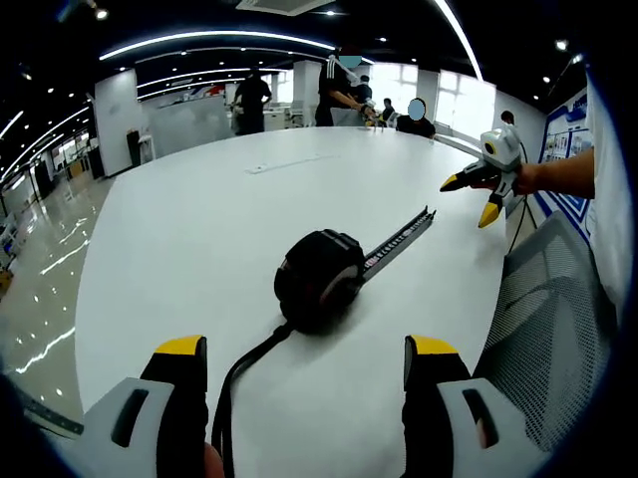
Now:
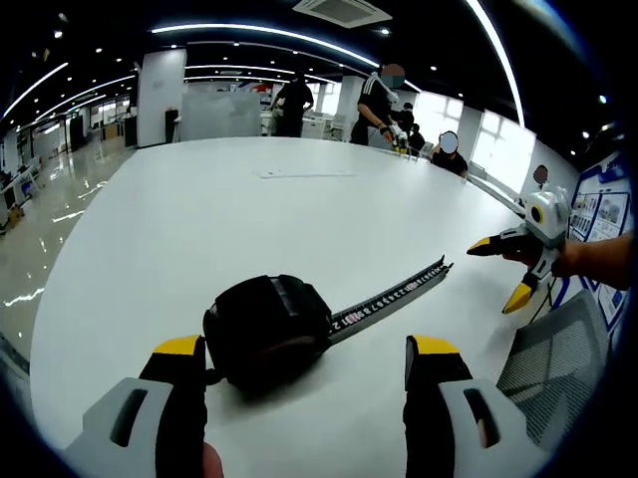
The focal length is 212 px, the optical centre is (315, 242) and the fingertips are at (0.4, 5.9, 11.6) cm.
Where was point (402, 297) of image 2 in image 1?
[402, 241]
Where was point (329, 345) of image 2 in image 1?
[363, 282]
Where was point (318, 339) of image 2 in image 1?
[358, 273]
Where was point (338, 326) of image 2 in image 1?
[365, 267]
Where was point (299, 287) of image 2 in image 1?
[339, 235]
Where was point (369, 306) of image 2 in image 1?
[380, 251]
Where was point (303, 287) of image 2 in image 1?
[341, 234]
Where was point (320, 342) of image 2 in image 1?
[359, 277]
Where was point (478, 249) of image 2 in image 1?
[449, 186]
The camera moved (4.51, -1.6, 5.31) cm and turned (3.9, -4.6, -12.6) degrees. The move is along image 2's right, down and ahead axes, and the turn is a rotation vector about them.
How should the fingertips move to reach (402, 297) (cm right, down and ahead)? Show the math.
Same point in image 1: (402, 241)
Lens distortion: too large to triangulate
Estimated depth ~ 23.2 cm
Right of the camera ~ 10.4 cm
Down from the camera ~ 6.6 cm
Offset = (right, down, depth) - fingertips = (10.4, 6.6, 23.2) - (0.4, 5.9, 11.6) = (10.0, 0.7, 11.6) cm
Between the fingers? no
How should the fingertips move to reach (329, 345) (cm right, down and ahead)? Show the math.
Same point in image 1: (363, 282)
Lens distortion: small
Without the rotation = (363, 282) rotated by (-3.9, 4.6, 12.6) degrees = (370, 310)
Parallax in x = 370 - 329 = 41 px
Pixels from centre = 370 - 315 = 55 px
Depth = (focal length * move right - pixels from centre * move ahead) / parallax = (212 * 4.51 - 55 * 5.31) / 41 = (956.12 - 292.05) / 41 = 664.07 / 41 = 16.2 cm
Right of the camera ~ 1.2 cm
Down from the camera ~ 8.6 cm
Offset = (right, down, depth) - fingertips = (1.2, 8.6, 16.2) - (0.4, 5.9, 11.6) = (0.8, 2.7, 4.6) cm
Between the fingers? no
